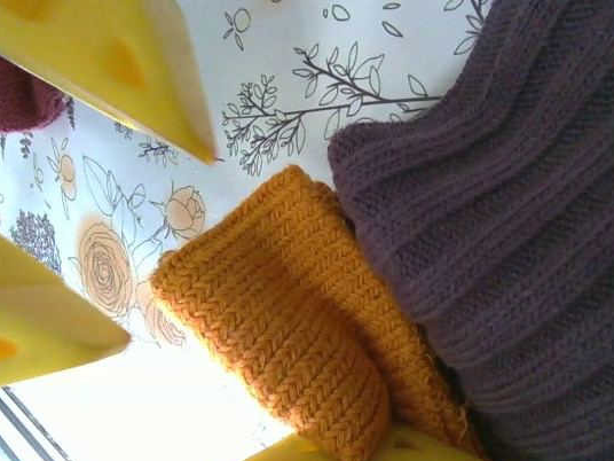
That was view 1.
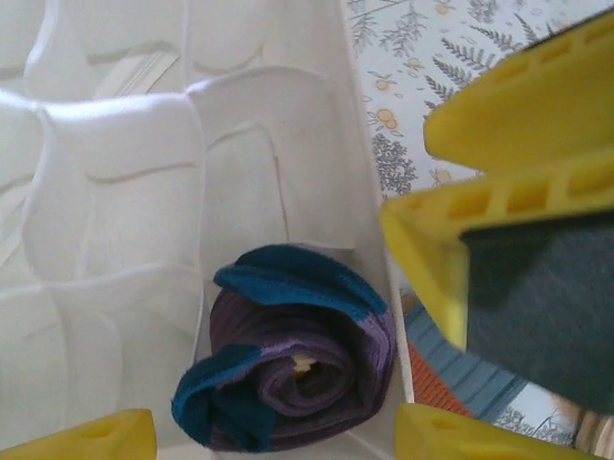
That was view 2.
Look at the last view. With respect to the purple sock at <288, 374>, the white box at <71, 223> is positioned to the left in the frame.
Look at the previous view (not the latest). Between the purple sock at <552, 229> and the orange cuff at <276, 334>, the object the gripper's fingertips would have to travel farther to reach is the purple sock.
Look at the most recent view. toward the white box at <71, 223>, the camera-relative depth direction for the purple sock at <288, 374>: farther
